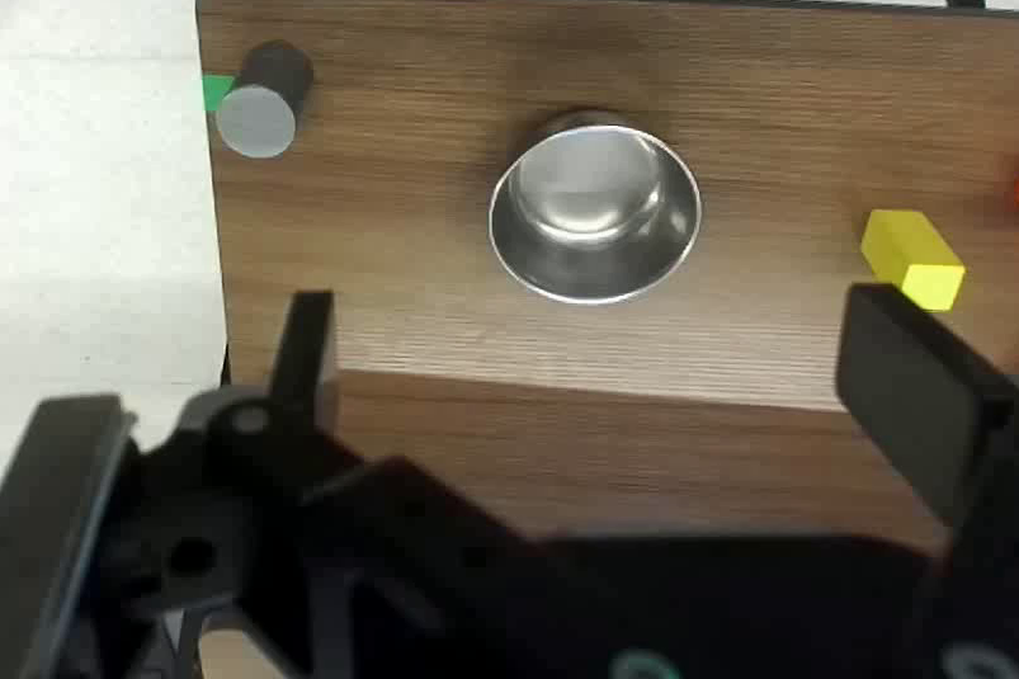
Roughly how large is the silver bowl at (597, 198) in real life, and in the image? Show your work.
Physical size ≈ 11.5 cm
Edge pixels: (537, 292), (652, 137)
Size in pixels = √((652 − 537)² + (292 − 137)²) = 193 px
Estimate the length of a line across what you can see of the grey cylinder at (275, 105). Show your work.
Physical size ≈ 3.8 cm
Edge pixels: (234, 82), (298, 118)
Size in pixels = √((298 − 234)² + (118 − 82)²) = 73 px
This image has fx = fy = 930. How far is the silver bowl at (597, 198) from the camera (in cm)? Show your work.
Depth = focal length × physical size ÷ size in pixels = 930 × 11.5 ÷ 193 = 55.4 cm
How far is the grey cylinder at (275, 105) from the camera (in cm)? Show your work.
Depth = focal length × physical size ÷ size in pixels = 930 × 3.8 ÷ 73 = 48.4 cm
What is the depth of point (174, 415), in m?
1.718
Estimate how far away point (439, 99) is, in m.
0.547
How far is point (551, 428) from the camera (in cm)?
68.3
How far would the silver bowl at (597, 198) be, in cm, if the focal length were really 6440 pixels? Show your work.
Depth = focal length × physical size ÷ size in pixels = 6440 × 11.5 ÷ 193 = 383.7 cm
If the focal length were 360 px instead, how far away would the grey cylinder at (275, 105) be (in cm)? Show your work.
Depth = focal length × physical size ÷ size in pixels = 360 × 3.8 ÷ 73 = 18.7 cm
